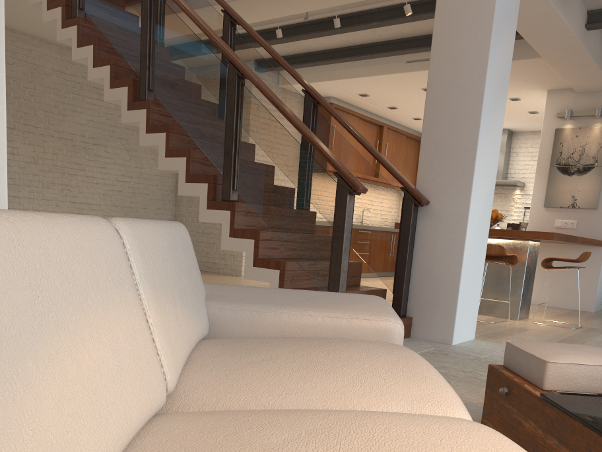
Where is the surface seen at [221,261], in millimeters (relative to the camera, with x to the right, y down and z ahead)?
(-1221, 542, 8892)

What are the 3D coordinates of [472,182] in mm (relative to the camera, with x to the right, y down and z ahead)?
(1219, -297, 4232)

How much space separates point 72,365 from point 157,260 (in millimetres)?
675

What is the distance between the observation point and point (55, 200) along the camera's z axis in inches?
313

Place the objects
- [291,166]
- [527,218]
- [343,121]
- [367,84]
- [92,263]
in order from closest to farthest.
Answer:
[92,263], [291,166], [343,121], [367,84], [527,218]

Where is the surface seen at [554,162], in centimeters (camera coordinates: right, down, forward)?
(335, -82, 789)

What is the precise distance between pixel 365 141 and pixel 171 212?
18.0ft

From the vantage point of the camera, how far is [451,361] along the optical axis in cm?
363

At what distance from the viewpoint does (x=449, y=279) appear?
4273 millimetres

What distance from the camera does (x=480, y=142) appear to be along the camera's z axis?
4.25 m

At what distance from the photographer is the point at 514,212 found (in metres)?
10.9

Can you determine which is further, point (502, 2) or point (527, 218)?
point (527, 218)

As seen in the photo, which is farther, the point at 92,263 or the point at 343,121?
the point at 343,121

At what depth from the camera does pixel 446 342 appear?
4.25 metres

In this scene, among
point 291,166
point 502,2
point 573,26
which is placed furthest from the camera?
point 573,26

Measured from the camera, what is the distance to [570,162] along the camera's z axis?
777 cm

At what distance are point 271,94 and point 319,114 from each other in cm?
96

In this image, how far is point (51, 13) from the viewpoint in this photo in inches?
227

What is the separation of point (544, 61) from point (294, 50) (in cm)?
308

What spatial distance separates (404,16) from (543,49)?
1.47 metres

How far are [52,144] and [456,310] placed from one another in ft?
19.7

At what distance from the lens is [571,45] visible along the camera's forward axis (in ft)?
20.0

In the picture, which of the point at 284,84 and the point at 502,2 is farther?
the point at 284,84
